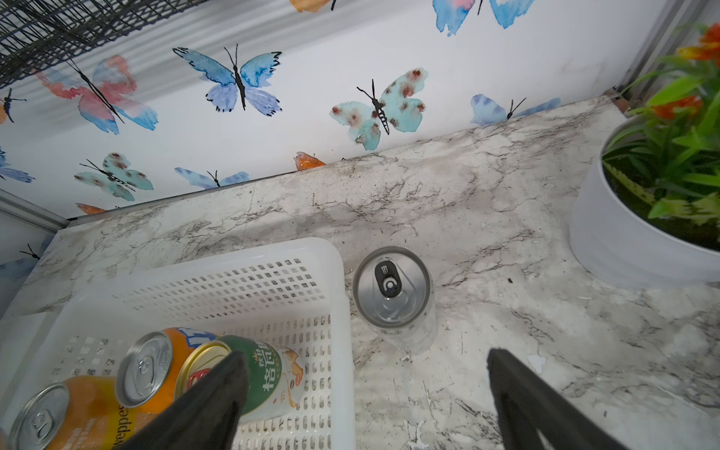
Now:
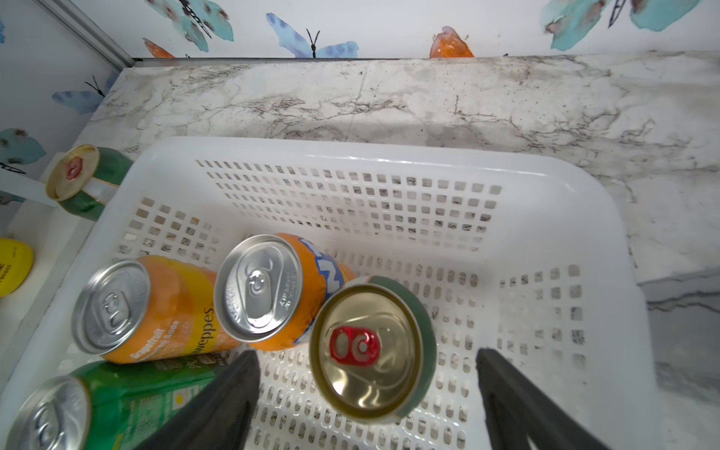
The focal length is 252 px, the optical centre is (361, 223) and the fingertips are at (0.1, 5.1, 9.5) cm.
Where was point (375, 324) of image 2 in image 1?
[212, 364]
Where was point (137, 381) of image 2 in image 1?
out of view
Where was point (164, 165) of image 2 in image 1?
[85, 307]
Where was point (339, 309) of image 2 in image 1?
[193, 364]
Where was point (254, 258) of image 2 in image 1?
[144, 351]
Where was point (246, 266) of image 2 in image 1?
[139, 358]
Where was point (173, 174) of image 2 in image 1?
[94, 311]
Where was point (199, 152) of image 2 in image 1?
[112, 289]
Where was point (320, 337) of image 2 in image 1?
[183, 386]
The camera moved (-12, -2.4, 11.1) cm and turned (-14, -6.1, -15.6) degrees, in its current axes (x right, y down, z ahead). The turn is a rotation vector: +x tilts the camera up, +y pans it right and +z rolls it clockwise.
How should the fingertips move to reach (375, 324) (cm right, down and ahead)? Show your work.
In image 1: (212, 364)
Lens distortion: small
Corrected for the turn = (212, 364) rotated by (14, 6.1, 15.6) degrees = (236, 252)
Shift in x = 236 - 375 = -139 px
Pixels from centre = 236 - 361 = -125 px
Depth = (focal length × move right - pixels from centre × move ahead) / shift = (252 × (-12) - (-125) × 11.1) / (-139) = (-3024 - (-1387.5)) / (-139) = -1636.5 / (-139) = 11.8 cm
Right of the camera ≈ 0.6 cm
Down from the camera ≈ 4.4 cm
From the fingertips = (right, down, depth) - fingertips = (0.6, 4.4, 11.8) - (0.1, 5.1, 9.5) = (0.5, -0.7, 2.3) cm
Would the fingertips close on that exact spot? no
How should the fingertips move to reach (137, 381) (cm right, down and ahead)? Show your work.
In image 1: out of view, so can't triangulate
Depth ≈ 15.8 cm
Right of the camera ≈ -14.1 cm
Down from the camera ≈ 9.2 cm
From the fingertips = (right, down, depth) - fingertips = (-14.1, 9.2, 15.8) - (0.1, 5.1, 9.5) = (-14.2, 4.1, 6.3) cm
Would the fingertips close on that exact spot? no
